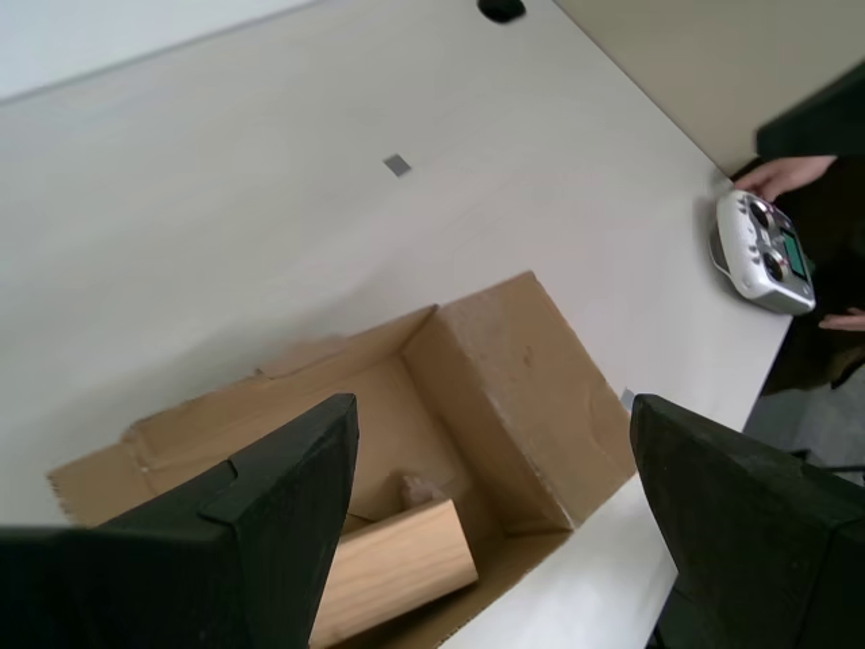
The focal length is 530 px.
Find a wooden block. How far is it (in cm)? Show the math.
Location: (407, 560)
Endpoints: (362, 530), (399, 614)
Size in the image = √((399 - 362)² + (614 - 530)²) = 92 px
Real size ≈ 6.2 cm
Depth = focal length · real size / size in the image = 530 · 6.2 / 92 = 35.7 cm
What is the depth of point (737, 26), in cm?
72.8
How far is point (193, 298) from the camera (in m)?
0.45
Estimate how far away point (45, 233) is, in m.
0.43
